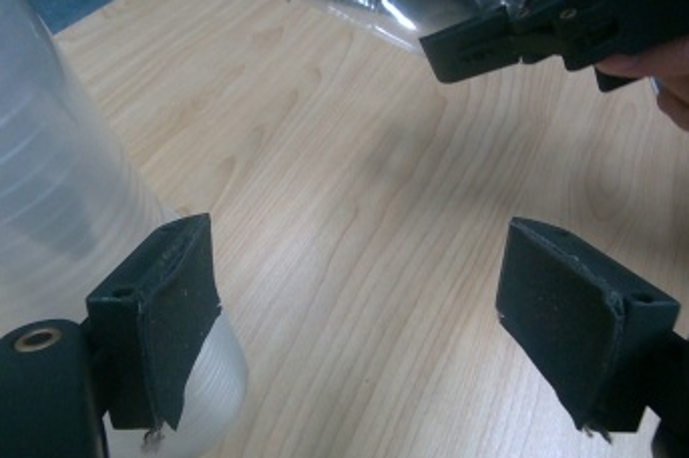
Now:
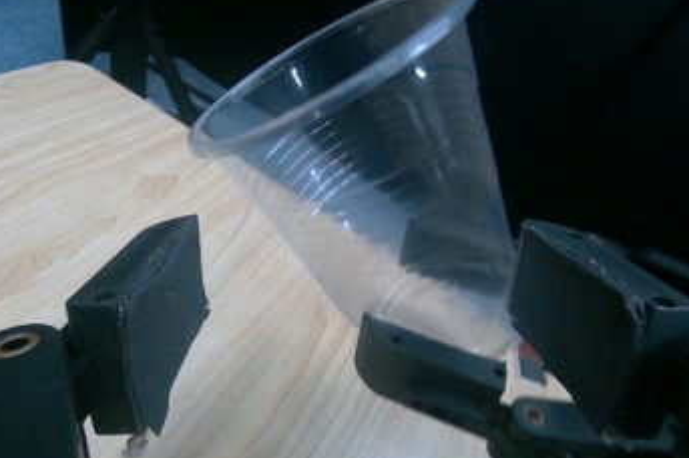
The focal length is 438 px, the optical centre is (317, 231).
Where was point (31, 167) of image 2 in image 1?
[168, 49]
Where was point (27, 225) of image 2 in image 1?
[180, 85]
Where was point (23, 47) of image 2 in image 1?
hidden
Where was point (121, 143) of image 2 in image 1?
[228, 16]
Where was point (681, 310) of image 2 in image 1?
on the gripper
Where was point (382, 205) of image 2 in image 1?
moved
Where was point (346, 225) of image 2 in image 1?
moved
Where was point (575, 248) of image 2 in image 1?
on the gripper
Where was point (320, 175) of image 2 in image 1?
moved
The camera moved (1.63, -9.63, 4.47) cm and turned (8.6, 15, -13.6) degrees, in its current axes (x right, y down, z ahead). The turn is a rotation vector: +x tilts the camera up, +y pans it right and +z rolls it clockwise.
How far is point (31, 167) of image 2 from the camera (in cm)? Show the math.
Same point in image 1: (168, 49)
Lens distortion: small
Corrected for the turn = (168, 49) rotated by (-8.6, -15, 13.6) degrees = (84, 60)
Shift in y = 60 − 167 = -107 px
Pixels from centre = 60 − 231 = -171 px
Depth = (focal length × move down − pixels from centre × move ahead) / shift = (438 × (-9.63) − (-171) × 4.47) / (-107) = (-4217.94 − (-764.37)) / (-107) = -3453.57 / (-107) = 32.3 cm
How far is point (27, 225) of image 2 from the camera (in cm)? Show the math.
Same point in image 1: (180, 85)
Lens distortion: small
Corrected for the turn = (180, 85) rotated by (-8.6, -15, 13.6) degrees = (86, 99)
Shift in y = 99 − 225 = -126 px
Pixels from centre = 99 − 231 = -132 px
Depth = (focal length × move down − pixels from centre × move ahead) / shift = (438 × (-9.63) − (-132) × 4.47) / (-126) = (-4217.94 − (-590.04)) / (-126) = -3627.9 / (-126) = 28.8 cm
